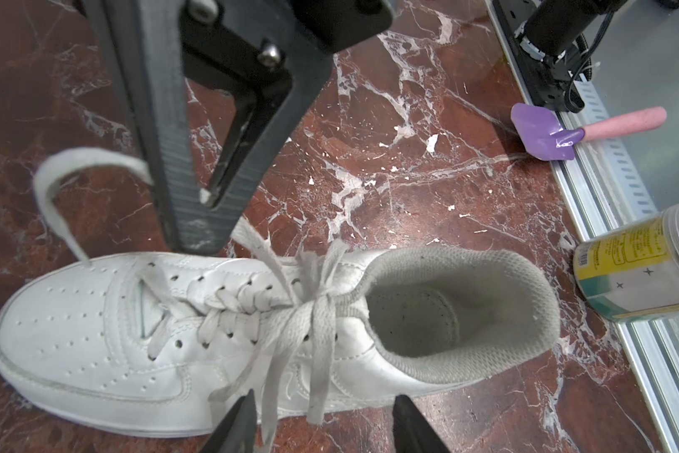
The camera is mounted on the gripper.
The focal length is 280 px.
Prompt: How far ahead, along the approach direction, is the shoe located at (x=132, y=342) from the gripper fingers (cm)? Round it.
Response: 4 centimetres along the approach axis.

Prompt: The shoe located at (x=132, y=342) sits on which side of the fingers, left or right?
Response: Should be left.

